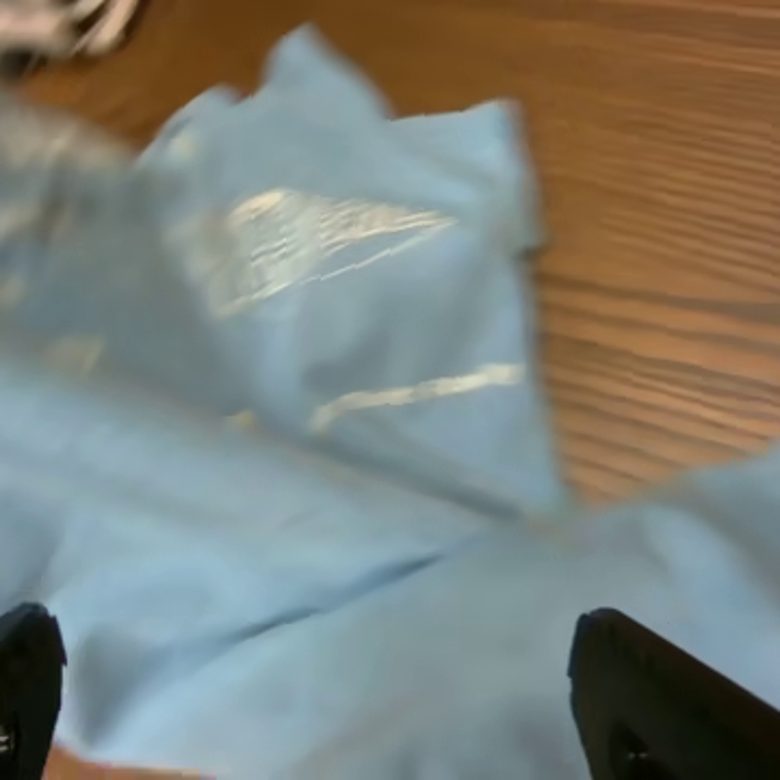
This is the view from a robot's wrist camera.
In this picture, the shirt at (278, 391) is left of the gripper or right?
left
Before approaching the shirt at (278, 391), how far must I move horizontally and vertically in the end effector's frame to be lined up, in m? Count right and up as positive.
(-0.016, -0.050)
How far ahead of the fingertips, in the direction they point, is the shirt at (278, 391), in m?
0.189
